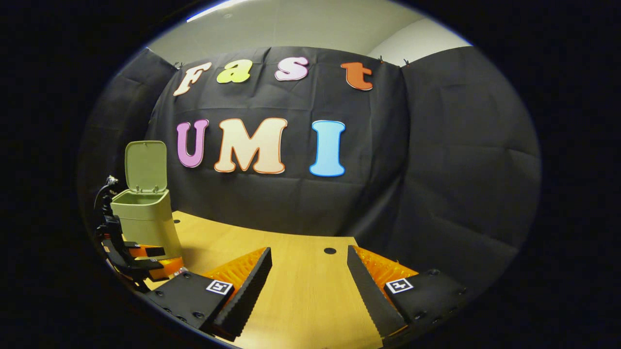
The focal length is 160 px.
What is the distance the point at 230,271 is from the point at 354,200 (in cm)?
79.1

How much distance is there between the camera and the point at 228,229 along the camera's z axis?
2.531ft

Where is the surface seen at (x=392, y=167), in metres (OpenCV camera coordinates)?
(0.484, -0.075, 0.828)

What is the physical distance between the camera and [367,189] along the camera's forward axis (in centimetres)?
82.4

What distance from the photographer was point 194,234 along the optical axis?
0.610 meters

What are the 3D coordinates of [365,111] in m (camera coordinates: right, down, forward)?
(0.329, -0.456, 0.814)

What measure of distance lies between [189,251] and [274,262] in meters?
0.406

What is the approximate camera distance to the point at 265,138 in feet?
2.555

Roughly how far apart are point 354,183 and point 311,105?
1.800ft

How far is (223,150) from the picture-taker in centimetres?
76.0

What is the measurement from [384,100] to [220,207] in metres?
1.282

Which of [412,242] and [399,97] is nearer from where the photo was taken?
[412,242]

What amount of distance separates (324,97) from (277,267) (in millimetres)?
1015

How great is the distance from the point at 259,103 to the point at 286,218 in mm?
773

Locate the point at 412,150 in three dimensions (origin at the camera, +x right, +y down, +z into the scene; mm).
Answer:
(642, -200, 811)

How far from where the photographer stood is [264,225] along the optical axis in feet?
2.746

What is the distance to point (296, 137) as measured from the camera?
0.797 meters

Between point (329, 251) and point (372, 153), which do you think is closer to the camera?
point (329, 251)

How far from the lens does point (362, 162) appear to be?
811 mm

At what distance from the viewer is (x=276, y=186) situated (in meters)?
0.806
